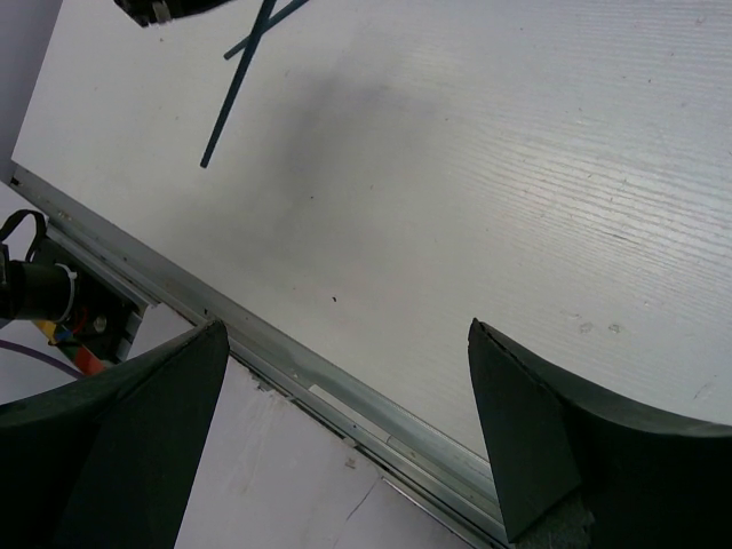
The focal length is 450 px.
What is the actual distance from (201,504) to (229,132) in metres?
0.336

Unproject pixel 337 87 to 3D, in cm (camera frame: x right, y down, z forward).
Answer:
(-2.3, -15.8, 36.4)

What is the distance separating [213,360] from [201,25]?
0.449 meters

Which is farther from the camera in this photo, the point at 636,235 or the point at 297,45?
the point at 297,45

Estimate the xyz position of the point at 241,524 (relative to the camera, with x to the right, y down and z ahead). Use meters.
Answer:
(-0.101, 0.197, 0.359)

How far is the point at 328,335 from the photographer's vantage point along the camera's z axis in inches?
13.51

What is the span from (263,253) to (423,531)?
0.800ft

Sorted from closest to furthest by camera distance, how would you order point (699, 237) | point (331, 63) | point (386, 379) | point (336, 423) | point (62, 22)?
point (699, 237) → point (386, 379) → point (336, 423) → point (331, 63) → point (62, 22)

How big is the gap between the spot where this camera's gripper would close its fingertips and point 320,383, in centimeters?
20.7

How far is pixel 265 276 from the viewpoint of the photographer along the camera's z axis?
14.95 inches

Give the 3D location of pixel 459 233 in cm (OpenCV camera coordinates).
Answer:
(6.2, -3.2, 30.1)

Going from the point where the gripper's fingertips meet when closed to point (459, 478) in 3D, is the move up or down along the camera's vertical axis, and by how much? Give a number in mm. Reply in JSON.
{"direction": "down", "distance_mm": 109}

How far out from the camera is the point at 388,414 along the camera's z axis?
0.314m

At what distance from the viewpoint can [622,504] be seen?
0.063 m

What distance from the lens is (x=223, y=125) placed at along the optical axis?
1.391 ft

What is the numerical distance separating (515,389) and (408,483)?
0.225 metres

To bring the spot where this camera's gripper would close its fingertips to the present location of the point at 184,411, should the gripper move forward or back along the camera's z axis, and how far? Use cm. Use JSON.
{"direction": "back", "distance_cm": 3.6}

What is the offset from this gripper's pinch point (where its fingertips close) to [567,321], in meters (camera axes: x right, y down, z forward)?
(0.125, 0.007, 0.113)

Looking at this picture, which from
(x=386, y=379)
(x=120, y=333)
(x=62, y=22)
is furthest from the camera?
(x=62, y=22)

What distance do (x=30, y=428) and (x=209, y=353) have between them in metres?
0.070

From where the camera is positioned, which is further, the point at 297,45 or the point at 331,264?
the point at 297,45

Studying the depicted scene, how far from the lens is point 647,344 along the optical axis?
0.793ft

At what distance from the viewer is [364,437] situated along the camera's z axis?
322 mm

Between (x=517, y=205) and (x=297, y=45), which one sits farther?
(x=297, y=45)

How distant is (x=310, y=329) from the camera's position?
0.352 m

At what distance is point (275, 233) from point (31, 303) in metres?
0.274

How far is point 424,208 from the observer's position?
315mm
